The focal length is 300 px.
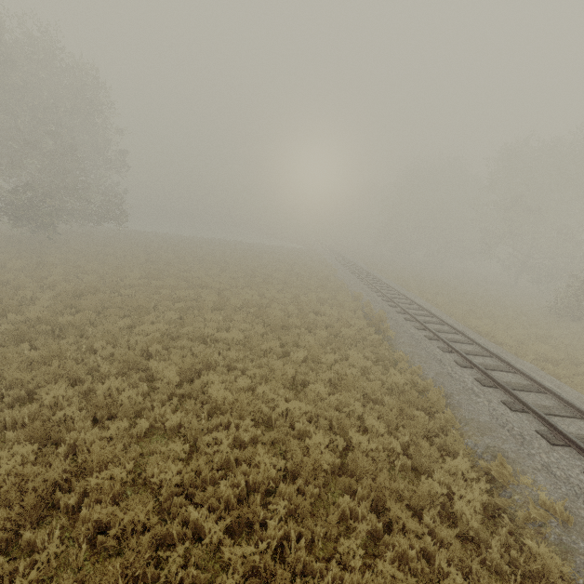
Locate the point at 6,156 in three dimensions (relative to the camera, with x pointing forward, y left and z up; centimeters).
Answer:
(2191, 2119, 1003)

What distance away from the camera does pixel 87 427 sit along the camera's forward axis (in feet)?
19.6

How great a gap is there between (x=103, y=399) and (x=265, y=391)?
3.70m

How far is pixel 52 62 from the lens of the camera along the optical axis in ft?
75.6

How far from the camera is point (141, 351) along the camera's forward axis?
31.0ft

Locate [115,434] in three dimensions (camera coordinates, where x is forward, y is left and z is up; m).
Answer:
(6.12, 3.62, -2.93)

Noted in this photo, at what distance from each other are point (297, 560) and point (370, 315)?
1257cm

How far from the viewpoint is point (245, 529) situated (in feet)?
15.7

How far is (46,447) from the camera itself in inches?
220

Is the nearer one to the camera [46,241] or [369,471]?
[369,471]

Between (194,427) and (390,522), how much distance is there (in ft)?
13.5

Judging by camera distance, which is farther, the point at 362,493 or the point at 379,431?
the point at 379,431

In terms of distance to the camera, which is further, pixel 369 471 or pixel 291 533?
pixel 369 471

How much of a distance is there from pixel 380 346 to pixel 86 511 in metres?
9.89

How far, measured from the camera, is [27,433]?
18.2 ft

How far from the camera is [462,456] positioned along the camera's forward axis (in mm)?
6077

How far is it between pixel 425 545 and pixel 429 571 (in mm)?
337

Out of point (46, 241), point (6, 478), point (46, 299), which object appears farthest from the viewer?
point (46, 241)

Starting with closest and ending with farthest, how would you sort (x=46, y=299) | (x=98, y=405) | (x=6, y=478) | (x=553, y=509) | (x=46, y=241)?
(x=6, y=478) → (x=553, y=509) → (x=98, y=405) → (x=46, y=299) → (x=46, y=241)

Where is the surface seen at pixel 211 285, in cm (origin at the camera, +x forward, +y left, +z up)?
(1847, 500, 38)

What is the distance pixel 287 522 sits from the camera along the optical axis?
181 inches

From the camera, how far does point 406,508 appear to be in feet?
18.2

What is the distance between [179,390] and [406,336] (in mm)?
9815
